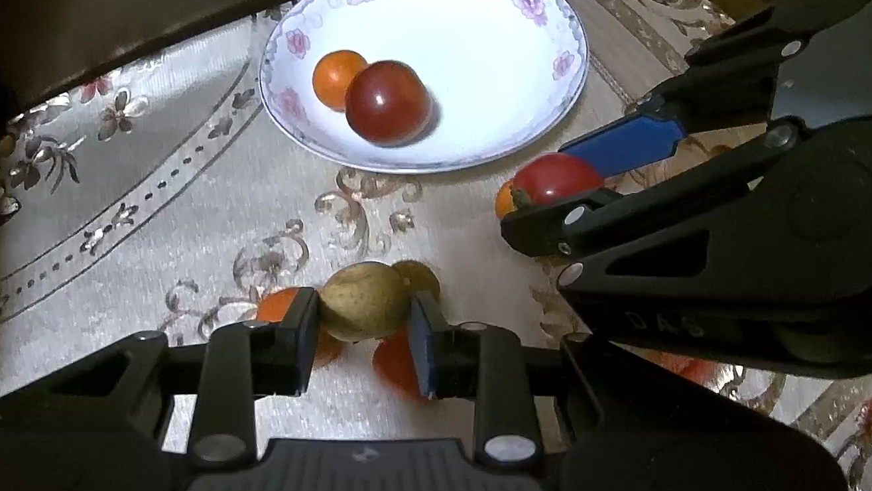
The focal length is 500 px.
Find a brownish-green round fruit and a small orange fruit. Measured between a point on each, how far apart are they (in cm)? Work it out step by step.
Brownish-green round fruit: pixel (362, 301), depth ≈ 13.8 cm
Small orange fruit: pixel (335, 79), depth ≈ 24.7 cm
Gap across the image ≈ 8.8 cm
Depth gap = 24.7 - 13.8 = 10.9 cm
Straight-line distance = √(gap across the image² + depth gap²) = √(8.8² + 10.9²) = 14.0 cm
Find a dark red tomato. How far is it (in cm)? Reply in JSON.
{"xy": [386, 103], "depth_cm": 22.1}
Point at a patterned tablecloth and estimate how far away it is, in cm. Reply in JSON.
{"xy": [146, 205], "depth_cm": 26.0}
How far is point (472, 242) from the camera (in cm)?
21.6
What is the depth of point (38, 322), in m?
0.221
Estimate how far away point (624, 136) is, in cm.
14.5
